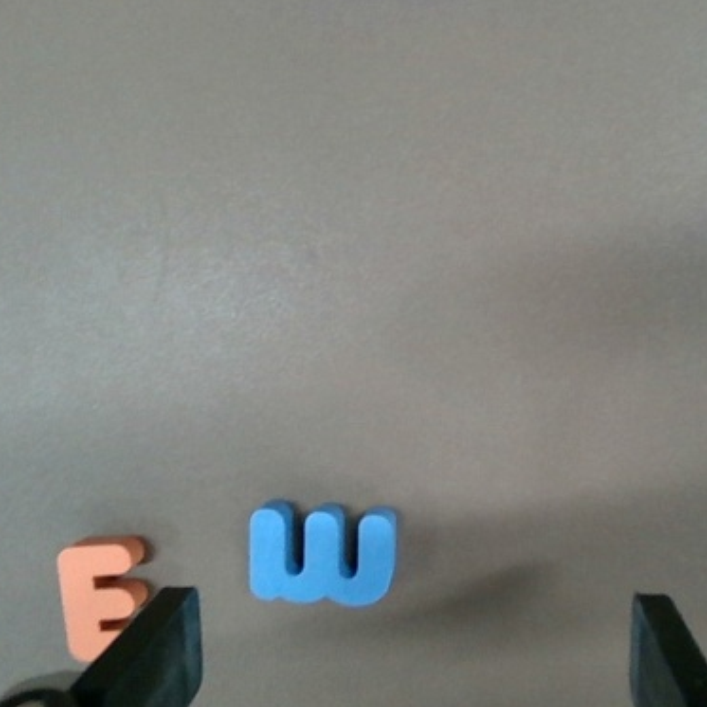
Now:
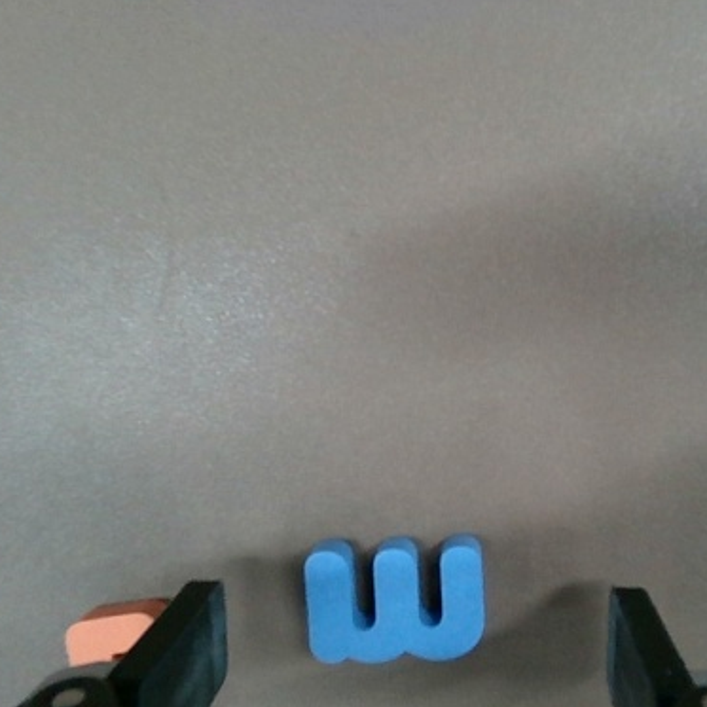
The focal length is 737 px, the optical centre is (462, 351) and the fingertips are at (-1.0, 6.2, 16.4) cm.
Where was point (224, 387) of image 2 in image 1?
[200, 370]
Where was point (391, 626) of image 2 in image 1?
[315, 574]
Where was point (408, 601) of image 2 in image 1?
[331, 556]
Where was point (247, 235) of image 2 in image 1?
[227, 248]
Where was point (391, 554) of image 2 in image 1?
[320, 516]
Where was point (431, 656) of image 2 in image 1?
[345, 602]
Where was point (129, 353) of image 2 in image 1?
[127, 335]
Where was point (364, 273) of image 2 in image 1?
[319, 287]
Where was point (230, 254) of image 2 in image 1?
[213, 263]
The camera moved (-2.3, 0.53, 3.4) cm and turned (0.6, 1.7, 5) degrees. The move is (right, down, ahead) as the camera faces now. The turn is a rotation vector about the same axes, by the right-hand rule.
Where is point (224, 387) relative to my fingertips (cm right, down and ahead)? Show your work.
In image 1: (200, 370)
Lens distortion: small
With the camera's turn undone = (200, 370) rotated by (-0.6, -1.7, -5) degrees = (178, 402)
Parallax in x = 178 − 224 = -46 px
Pixels from centre = 178 − 462 = -284 px
Depth = (focal length × move right − pixels from centre × move ahead) / parallax = (737 × (-2.3) − (-284) × 3.4) / (-46) = (-1695.1 − (-965.6)) / (-46) = -729.5 / (-46) = 15.9 cm
Right of the camera = (x − centre x) × depth / focal length = (224 − 462) × 15.9 / 737 = -5.1 cm
Down from the camera = (y − centre y) × depth / focal length = (387 − 351) × 15.9 / 737 = 0.8 cm
Offset = (right, down, depth) − fingertips = (-5.1, 0.8, 15.9) − (-1.0, 6.2, 16.4) = (-4.1, -5.4, -0.5) cm
Between the fingers? no
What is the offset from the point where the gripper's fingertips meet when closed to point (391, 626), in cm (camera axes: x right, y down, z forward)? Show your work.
In image 1: (315, 574)
Lens distortion: small
With the camera's turn undone = (315, 574) rotated by (-0.6, -1.7, -5) degrees = (312, 597)
Parallax in x = 312 − 391 = -79 px
Pixels from centre = 312 − 462 = -150 px
Depth = (focal length × move right − pixels from centre × move ahead) / parallax = (737 × (-2.3) − (-150) × 3.4) / (-79) = (-1695.1 − (-510)) / (-79) = -1185.1 / (-79) = 15.0 cm
Right of the camera = (x − centre x) × depth / focal length = (391 − 462) × 15.0 / 737 = -1.4 cm
Down from the camera = (y − centre y) × depth / focal length = (626 − 351) × 15.0 / 737 = 5.6 cm
Offset = (right, down, depth) − fingertips = (-1.4, 5.6, 15.0) − (-1.0, 6.2, 16.4) = (-0.4, -0.6, -1.4) cm
Between the fingers? yes
